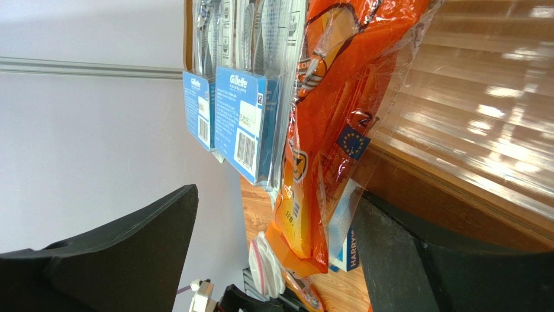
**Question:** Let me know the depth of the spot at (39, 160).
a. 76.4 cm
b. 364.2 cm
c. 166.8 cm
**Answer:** a

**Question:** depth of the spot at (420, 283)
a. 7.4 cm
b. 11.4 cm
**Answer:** a

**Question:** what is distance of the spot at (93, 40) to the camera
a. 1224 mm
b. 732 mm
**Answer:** b

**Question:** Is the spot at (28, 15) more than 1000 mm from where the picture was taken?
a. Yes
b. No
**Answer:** b

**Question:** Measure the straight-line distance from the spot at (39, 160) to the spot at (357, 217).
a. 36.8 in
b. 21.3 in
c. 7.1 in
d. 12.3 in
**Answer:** a

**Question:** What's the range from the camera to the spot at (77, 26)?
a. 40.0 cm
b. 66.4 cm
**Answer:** b

